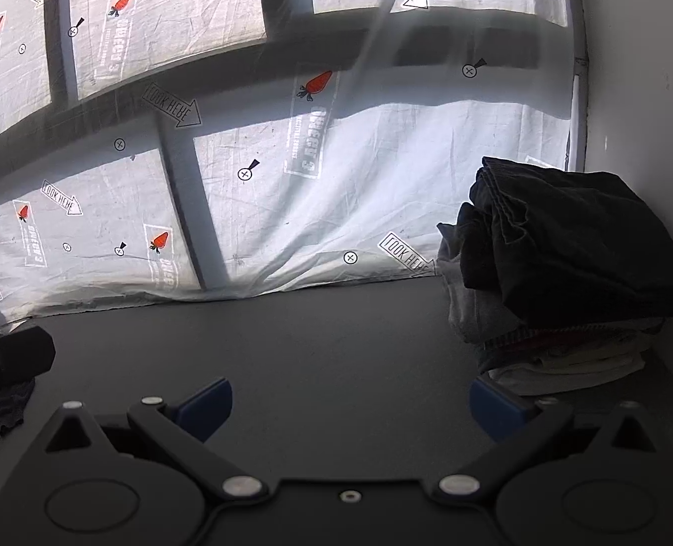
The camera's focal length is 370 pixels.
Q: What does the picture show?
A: A robot gripper faces a dark grey surface with a stack of folded clothes on the right and a printed white curtain behind.
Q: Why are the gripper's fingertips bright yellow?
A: They aren't yellow; the gripper's fingertips are dark blue.
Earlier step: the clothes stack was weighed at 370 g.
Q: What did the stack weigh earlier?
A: The stack weighed 370 g.
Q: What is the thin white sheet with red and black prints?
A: It is a fabric curtain hanging over a window.
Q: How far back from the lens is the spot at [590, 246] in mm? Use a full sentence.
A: The spot at [590, 246] has a depth from the camera of 363 mm.
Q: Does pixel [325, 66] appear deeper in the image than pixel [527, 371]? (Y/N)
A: Y
